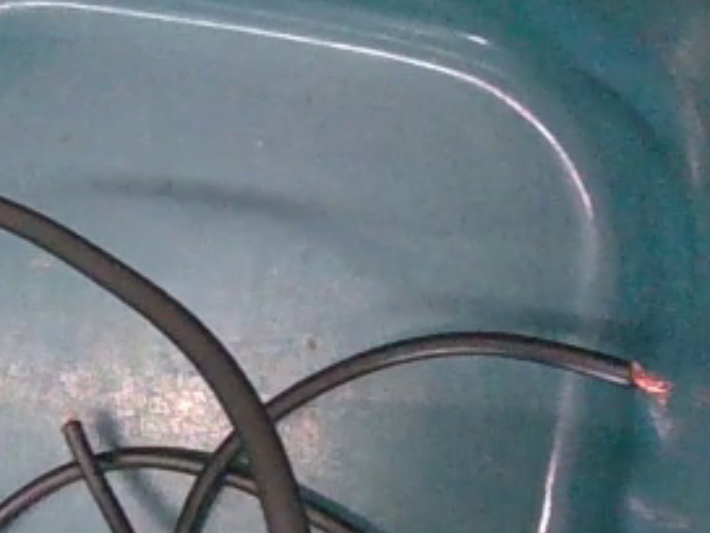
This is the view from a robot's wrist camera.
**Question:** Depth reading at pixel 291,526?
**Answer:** 80 mm.

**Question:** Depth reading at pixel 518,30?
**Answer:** 149 mm.

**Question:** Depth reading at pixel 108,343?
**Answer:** 168 mm.

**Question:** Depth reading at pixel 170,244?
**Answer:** 167 mm.

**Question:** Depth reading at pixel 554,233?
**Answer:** 158 mm.

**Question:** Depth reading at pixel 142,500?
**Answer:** 166 mm.

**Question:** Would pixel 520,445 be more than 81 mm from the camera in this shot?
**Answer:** Yep.

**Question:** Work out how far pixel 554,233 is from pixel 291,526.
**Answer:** 90 mm.

